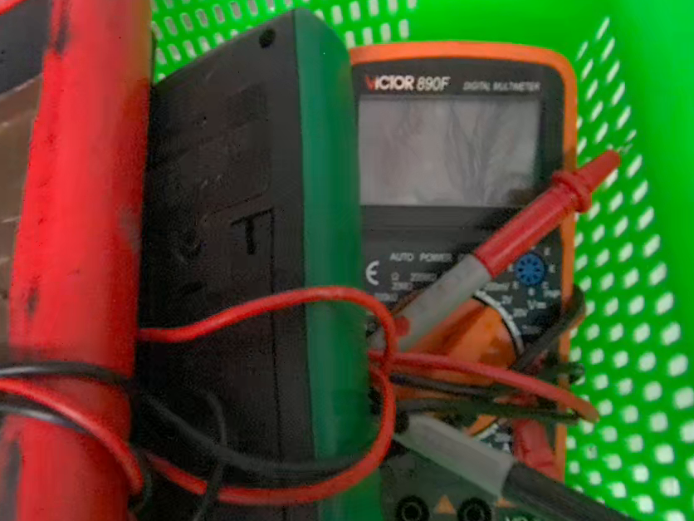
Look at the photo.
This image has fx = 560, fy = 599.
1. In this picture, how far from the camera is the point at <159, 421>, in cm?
13.3 cm.
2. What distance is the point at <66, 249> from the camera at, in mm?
122 mm.
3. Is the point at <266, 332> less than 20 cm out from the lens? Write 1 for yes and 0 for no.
1
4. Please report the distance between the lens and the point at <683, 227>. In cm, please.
15.6 cm.
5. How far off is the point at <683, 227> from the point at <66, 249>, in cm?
14.8 cm.
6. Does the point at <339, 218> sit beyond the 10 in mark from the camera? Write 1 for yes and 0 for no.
0
